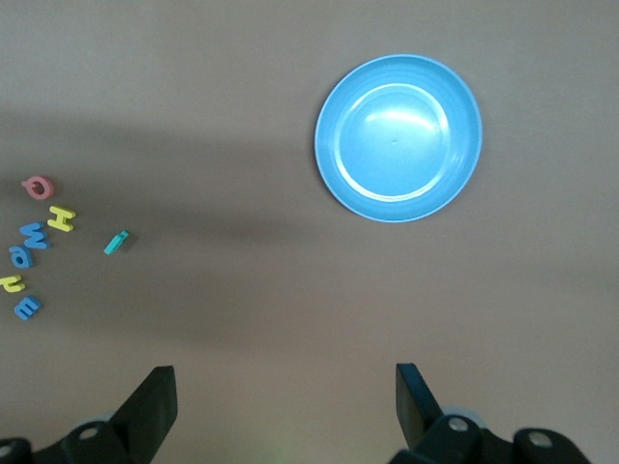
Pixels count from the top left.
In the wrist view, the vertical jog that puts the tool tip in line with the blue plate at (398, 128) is 0.154 metres up.
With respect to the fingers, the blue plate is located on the right.
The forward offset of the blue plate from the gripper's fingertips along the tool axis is 0.315 metres.
